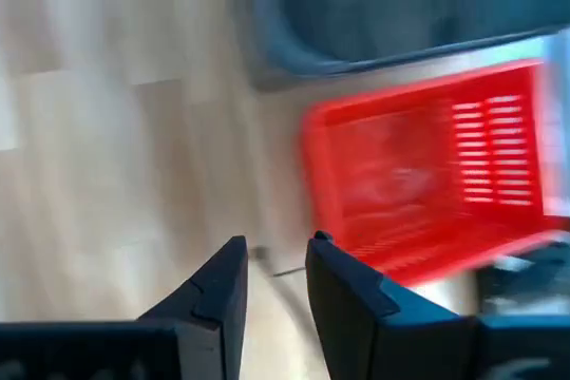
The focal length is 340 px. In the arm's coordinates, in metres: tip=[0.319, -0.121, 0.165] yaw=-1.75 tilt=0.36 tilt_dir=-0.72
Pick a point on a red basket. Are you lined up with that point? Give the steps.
Red basket: at (430, 168)
Going straight down, the gripper lands at: (218, 203)
Offset right in the image ≈ 0.188 m
Offset up in the image ≈ 0.030 m
Image right, in the arm's axes = (cos(yaw), sin(yaw)) = (cos(-1.75), sin(-1.75)) = (-0.178, -0.984)
Image up, in the arm's axes = (-sin(yaw), cos(yaw)) = (0.984, -0.178)
Move = offset right · image right + offset up · image up = 0.188 · (-0.178, -0.984) + 0.030 · (0.984, -0.178) = (-0.004, -0.190) m
Goal = tip + move = (0.319, -0.121) + (-0.004, -0.190) = (0.315, -0.311) m
Length of the move = √((-0.004)² + (-0.190)²) = 0.190 m
Lined up (within 0.02 m)? 0.190 ≥ 0.02, so no
